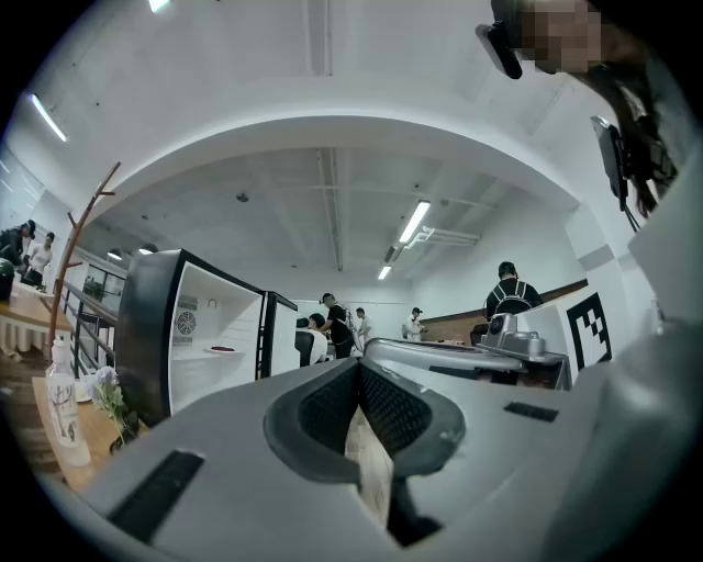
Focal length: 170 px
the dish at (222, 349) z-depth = 1.5 ft
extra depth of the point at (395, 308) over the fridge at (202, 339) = 15.2 ft
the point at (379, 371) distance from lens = 0.3 ft
